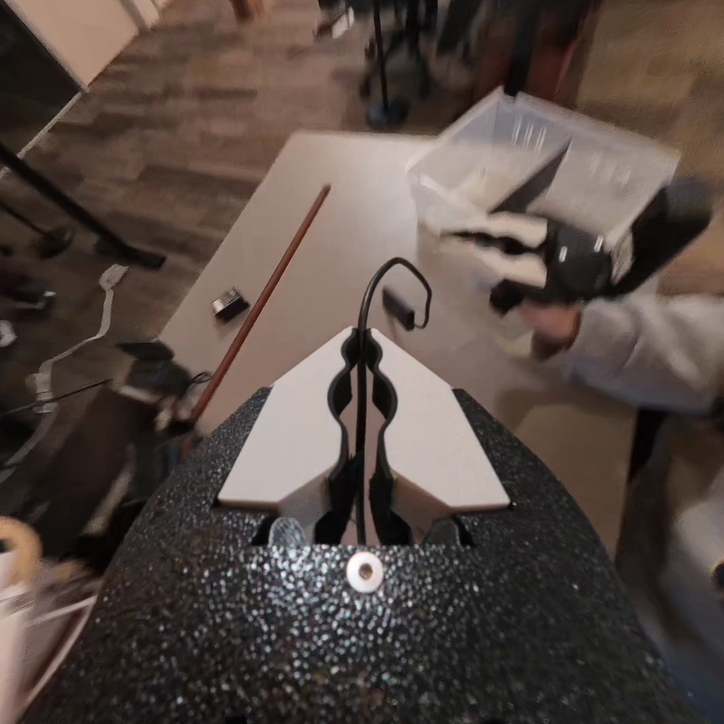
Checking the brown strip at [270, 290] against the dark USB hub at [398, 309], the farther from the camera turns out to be the brown strip.
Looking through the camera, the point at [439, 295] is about 50 centimetres away.
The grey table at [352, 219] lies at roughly 60 centimetres from the camera.
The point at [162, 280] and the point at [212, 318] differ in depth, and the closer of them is the point at [212, 318].
